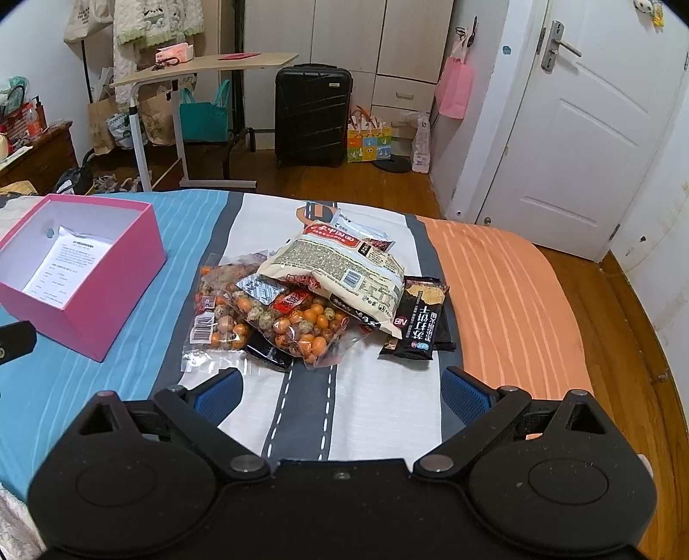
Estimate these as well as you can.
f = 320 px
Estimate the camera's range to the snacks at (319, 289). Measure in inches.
Its depth is about 14.3 inches.
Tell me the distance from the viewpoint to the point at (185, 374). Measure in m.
0.335 meters or so.
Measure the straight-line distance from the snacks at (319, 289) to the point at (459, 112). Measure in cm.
My estimate is 123.6 centimeters.
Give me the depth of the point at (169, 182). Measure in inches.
46.7 inches.
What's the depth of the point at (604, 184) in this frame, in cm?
104.5 centimeters or so.
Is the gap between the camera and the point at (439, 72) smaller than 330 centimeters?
yes
